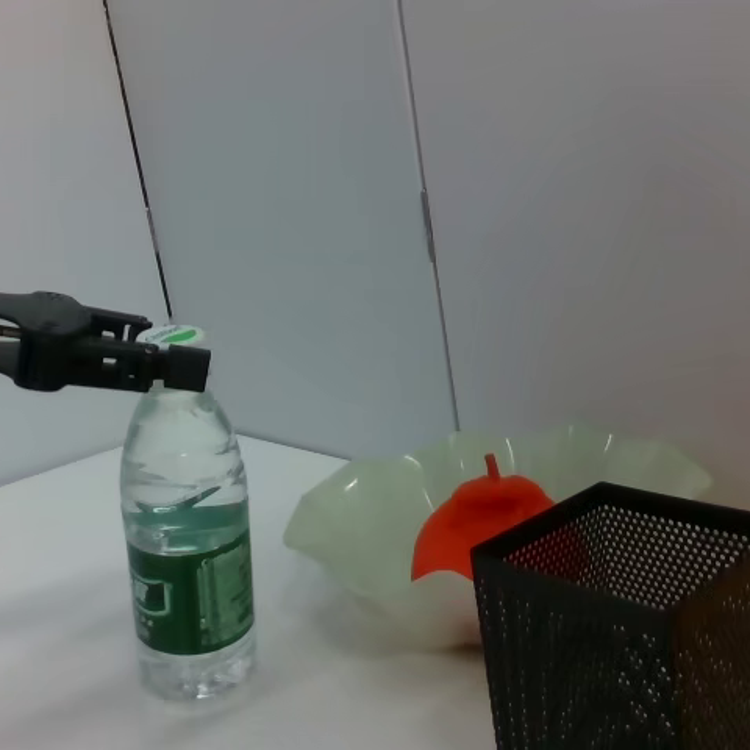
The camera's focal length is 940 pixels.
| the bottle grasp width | 57 mm. |
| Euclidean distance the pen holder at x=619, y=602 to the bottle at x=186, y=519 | 208 mm. |
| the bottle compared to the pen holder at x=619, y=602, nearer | The pen holder. |
